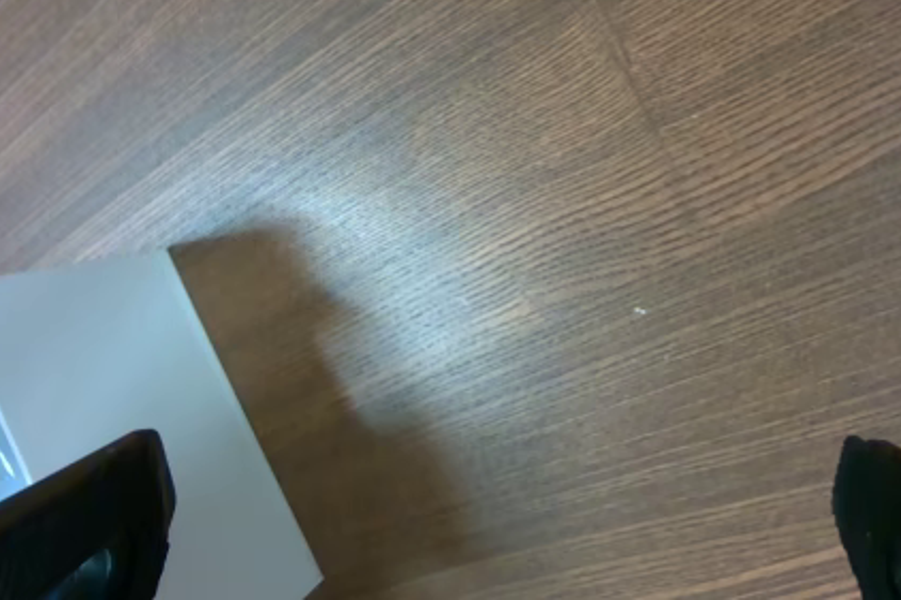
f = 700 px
Fingertips to the box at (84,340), what's the distance, in millimetres? Answer in JSON.
=> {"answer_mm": 272}
